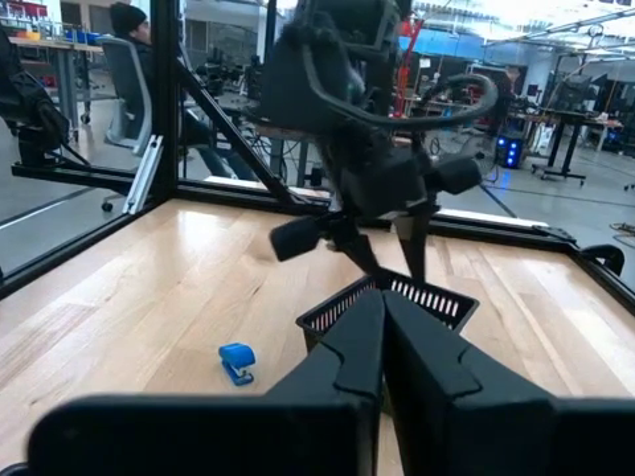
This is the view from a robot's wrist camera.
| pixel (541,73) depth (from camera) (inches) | 168.3 |
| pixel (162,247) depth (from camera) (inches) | 23.0 |
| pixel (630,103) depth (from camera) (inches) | 165.9 |
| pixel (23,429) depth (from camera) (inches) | 11.5 |
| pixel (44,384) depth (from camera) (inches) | 13.0 |
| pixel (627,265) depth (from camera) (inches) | 112.6 |
